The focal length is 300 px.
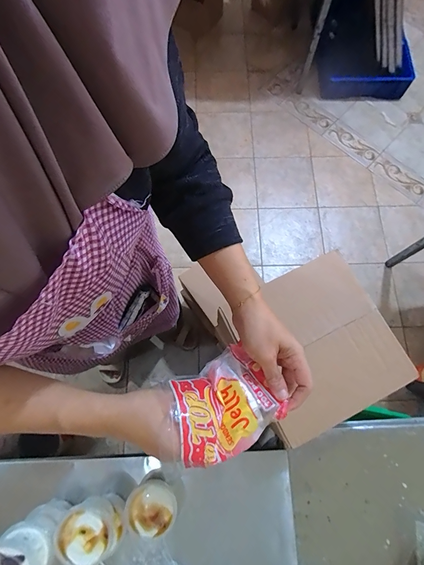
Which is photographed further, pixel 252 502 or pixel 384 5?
pixel 384 5

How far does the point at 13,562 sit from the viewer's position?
1.146ft

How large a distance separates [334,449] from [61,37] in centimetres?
66.0

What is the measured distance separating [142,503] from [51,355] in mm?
273

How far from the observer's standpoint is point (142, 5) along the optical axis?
201mm

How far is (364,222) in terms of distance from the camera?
1.491 m

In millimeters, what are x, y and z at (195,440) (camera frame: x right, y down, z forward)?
(-17, 161, 301)

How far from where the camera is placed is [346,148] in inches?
65.04

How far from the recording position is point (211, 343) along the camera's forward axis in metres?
1.260

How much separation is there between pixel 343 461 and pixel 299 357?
1.158 ft

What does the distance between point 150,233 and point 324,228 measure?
1.211m

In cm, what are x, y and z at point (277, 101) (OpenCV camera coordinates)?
(38.5, -105.9, 173.2)

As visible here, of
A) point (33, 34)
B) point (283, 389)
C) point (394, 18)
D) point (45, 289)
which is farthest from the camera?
point (394, 18)

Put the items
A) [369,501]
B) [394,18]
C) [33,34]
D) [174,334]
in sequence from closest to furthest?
1. [33,34]
2. [369,501]
3. [174,334]
4. [394,18]

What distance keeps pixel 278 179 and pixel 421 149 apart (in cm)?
83.6

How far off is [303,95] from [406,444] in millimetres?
1841

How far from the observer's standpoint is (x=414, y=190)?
155.6cm

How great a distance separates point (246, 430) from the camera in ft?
1.052

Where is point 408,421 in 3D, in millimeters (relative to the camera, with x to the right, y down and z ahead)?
(381, 268, 574)

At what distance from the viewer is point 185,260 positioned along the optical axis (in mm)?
987

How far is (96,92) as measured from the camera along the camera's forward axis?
0.165 meters

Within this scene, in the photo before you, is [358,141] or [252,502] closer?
[252,502]

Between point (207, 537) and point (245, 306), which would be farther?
point (207, 537)
